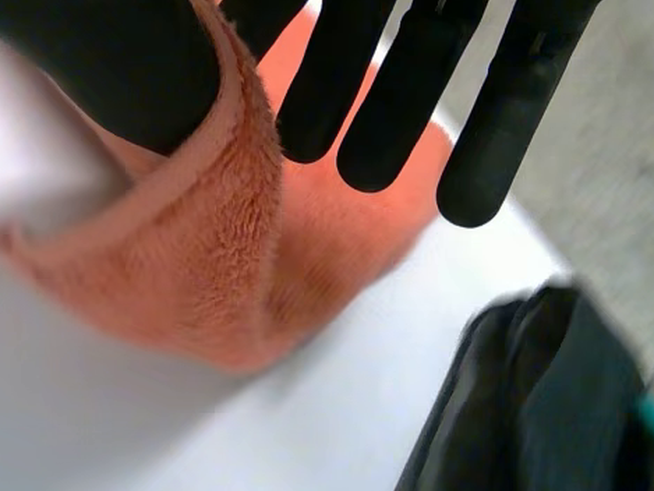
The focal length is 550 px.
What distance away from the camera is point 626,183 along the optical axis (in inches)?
19.30

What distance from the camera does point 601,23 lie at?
18.29 inches

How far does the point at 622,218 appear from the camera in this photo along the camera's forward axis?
0.499 meters

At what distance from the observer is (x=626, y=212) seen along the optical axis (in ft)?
1.629
